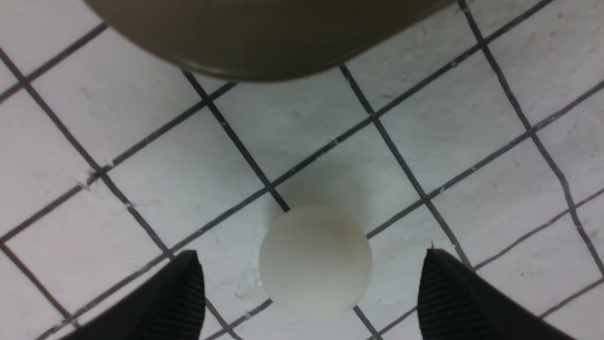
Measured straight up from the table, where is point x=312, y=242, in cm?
around 2.9 cm
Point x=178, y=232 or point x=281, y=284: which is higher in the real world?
point x=281, y=284
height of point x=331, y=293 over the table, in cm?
around 3.0 cm
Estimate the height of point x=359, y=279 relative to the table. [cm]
around 2.9 cm
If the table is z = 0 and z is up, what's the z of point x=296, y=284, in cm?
around 2.8 cm
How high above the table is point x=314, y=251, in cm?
around 3.1 cm
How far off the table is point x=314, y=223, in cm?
around 2.6 cm
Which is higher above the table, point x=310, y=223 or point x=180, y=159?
point x=310, y=223
